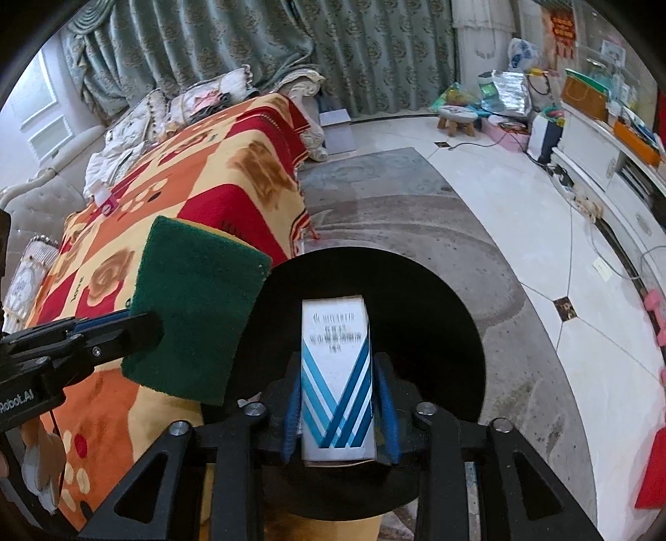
how far away is the surface at column 215, row 187 from the camera in this shot Answer: 311 mm
is the surface at column 269, row 413 nearer to camera compared to the surface at column 140, row 405 Answer: Yes
Checking: how far is the surface at column 362, row 390 from my camera right now? Answer: 89 mm
How far back from the lens is the surface at column 241, row 252? Answer: 115 mm
the camera and the surface at column 306, row 376 more than 50 mm apart? Answer: Yes
How far from the camera would you say the surface at column 550, row 299 is? Answer: 605 mm
